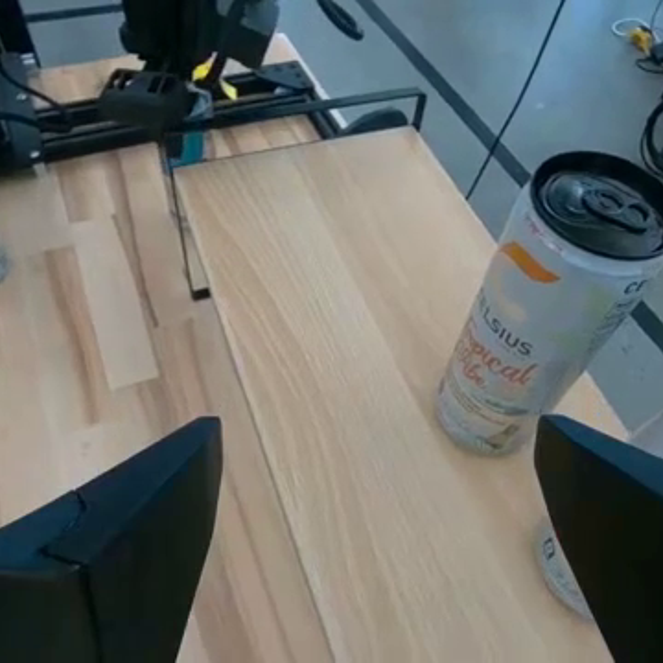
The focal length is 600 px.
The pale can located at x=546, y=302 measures 5 cm across.
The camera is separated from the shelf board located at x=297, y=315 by 37 cm.
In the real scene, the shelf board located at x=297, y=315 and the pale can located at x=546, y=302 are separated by 18 cm, point to point.
